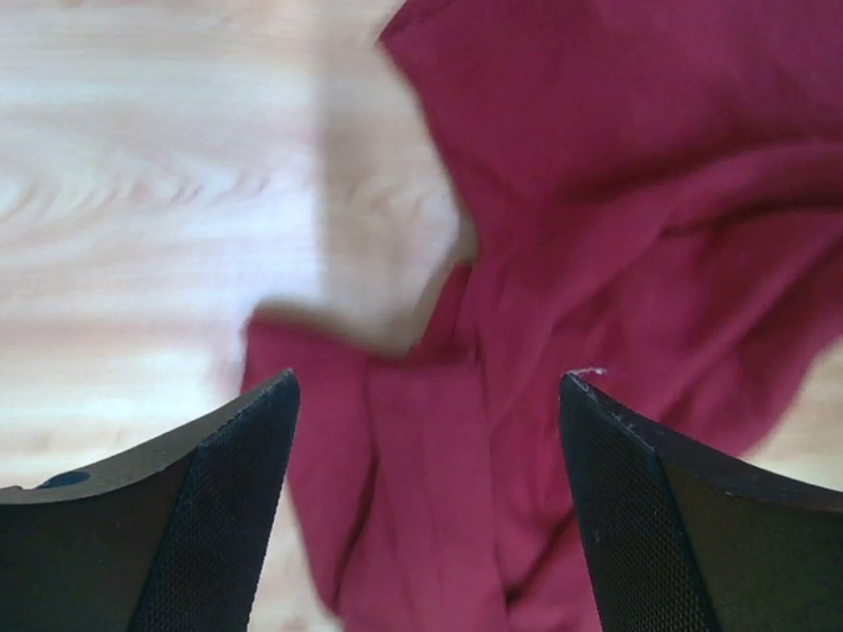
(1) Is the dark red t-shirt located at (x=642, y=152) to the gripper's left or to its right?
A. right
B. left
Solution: A.
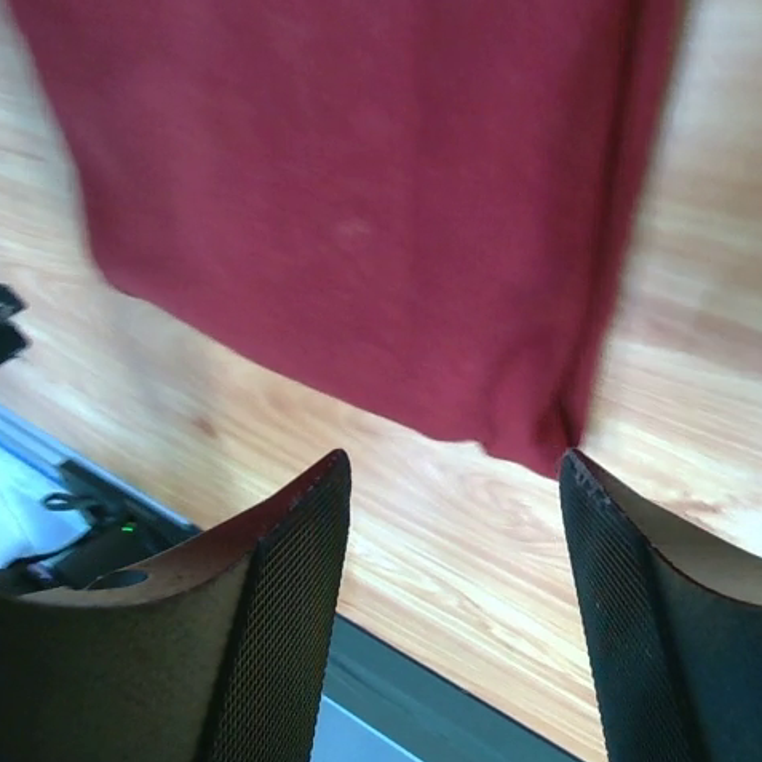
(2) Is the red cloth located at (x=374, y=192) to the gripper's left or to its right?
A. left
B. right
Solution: A.
